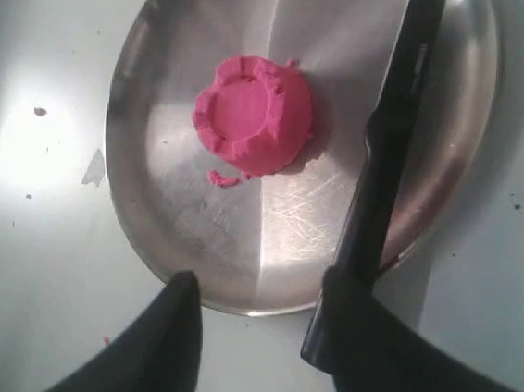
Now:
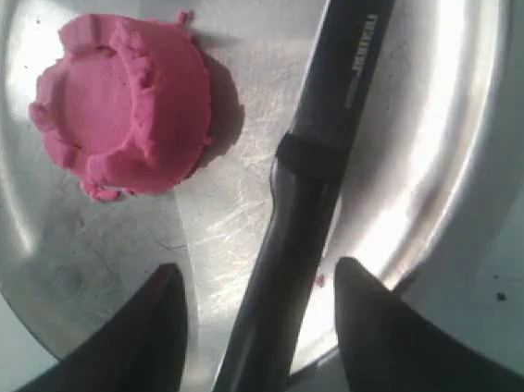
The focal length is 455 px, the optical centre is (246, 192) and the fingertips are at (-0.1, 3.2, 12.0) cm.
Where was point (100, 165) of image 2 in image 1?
[242, 144]
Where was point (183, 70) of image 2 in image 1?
[297, 89]
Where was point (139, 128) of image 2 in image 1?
[272, 119]
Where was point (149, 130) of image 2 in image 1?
[279, 120]
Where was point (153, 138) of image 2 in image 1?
[280, 126]
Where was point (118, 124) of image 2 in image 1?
[254, 121]
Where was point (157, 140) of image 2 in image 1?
[281, 129]
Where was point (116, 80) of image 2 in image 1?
[253, 95]
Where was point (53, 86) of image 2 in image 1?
[208, 100]
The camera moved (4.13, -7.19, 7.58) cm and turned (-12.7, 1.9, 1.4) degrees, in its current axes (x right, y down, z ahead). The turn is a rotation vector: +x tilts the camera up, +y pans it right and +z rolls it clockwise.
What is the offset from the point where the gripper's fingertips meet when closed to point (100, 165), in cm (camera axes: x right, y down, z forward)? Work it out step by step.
In image 1: (242, 144)
Lens distortion: small
With the camera's turn undone = (242, 144) rotated by (12.7, -1.9, -1.4) degrees = (224, 38)
Disparity in y = 38 - 165 = -127 px
Pixels from centre = 38 - 192 = -154 px
Depth = (focal length * move down - pixels from centre * move ahead) / disparity = (455 * (-7.19) - (-154) * 7.58) / (-127) = (-3271.45 - (-1167.32)) / (-127) = -2104.13 / (-127) = 16.6 cm
Right of the camera = (x - centre x) * depth / focal length = (100 - 246) * 16.6 / 455 = -5.3 cm
Down from the camera = (y - centre y) * depth / focal length = (165 - 192) * 16.6 / 455 = -1.0 cm
From the fingertips = (right, down, depth) - fingertips = (-5.3, -1.0, 16.6) - (-0.1, 3.2, 12.0) = (-5.2, -4.2, 4.6) cm
Between the fingers? no
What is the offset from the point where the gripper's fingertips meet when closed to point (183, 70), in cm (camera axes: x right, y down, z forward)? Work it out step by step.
In image 1: (297, 89)
Lens distortion: small
With the camera's turn undone = (297, 89) rotated by (12.7, -1.9, -1.4) degrees = (281, -25)
Disparity in x = 281 - 183 = 98 px
Pixels from centre = 281 - 246 = 35 px
Depth = (focal length * move right - pixels from centre * move ahead) / disparity = (455 * 4.13 - 35 * 7.58) / 98 = (1879.15 - 265.3) / 98 = 1613.85 / 98 = 16.5 cm
Right of the camera = (x - centre x) * depth / focal length = (183 - 246) * 16.5 / 455 = -2.3 cm
Down from the camera = (y - centre y) * depth / focal length = (70 - 192) * 16.5 / 455 = -4.4 cm
From the fingertips = (right, down, depth) - fingertips = (-2.3, -4.4, 16.5) - (-0.1, 3.2, 12.0) = (-2.2, -7.6, 4.5) cm
Between the fingers? no
